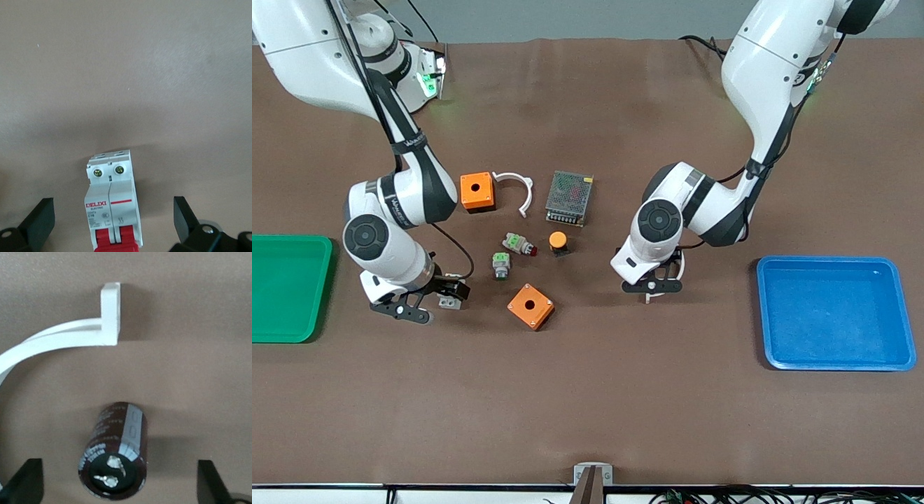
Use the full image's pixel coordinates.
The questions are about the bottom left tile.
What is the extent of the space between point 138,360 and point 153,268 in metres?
0.047

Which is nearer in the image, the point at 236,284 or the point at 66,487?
the point at 236,284

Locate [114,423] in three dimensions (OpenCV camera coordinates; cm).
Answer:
(-0.5, 2.2, 14.3)

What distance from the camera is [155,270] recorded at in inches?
5.54

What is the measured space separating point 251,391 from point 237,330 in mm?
35

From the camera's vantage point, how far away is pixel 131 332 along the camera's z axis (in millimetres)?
151

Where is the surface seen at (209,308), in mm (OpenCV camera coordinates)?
(42, -35, 144)

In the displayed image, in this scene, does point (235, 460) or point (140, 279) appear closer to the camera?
point (140, 279)

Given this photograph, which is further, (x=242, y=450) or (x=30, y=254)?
(x=242, y=450)

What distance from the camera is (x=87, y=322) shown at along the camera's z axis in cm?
14.8

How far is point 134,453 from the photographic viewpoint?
12.4 centimetres

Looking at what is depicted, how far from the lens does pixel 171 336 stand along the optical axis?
15.0 centimetres

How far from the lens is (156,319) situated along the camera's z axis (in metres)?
0.148

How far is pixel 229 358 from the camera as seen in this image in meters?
0.151

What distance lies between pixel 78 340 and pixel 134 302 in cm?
3.6

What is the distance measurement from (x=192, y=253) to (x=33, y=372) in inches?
4.07

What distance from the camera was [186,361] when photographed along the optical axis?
0.504 ft
